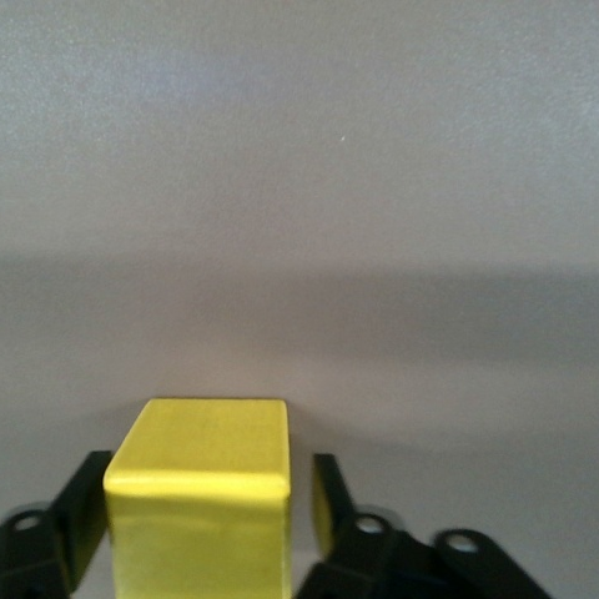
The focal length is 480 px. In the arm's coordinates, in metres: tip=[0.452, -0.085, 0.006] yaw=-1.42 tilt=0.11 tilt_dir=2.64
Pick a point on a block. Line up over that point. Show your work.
Block: pixel (200, 498)
Where the gripper would land: (215, 477)
Error right in the image: about 0.001 m
Error up in the image: about 0.016 m (as if seen from straight overhead; perspective puts the point's pixel below the landing spot)
Image right, in the arm's axes = (cos(yaw), sin(yaw)) = (cos(-1.42), sin(-1.42)) = (0.150, -0.989)
Image up, in the arm's axes = (-sin(yaw), cos(yaw)) = (0.989, 0.150)
Move = error right * image right + error up * image up = 0.001 * (0.150, -0.989) + 0.016 * (0.989, 0.150) = (0.016, 0.001) m
Target = tip + move = (0.452, -0.085) + (0.016, 0.001) = (0.468, -0.084) m
Length of the move = sqrt(0.016^2 + 0.001^2) = 0.016 m
Lined up before moving (within 0.02 m)? 0.016 < 0.02, so yes
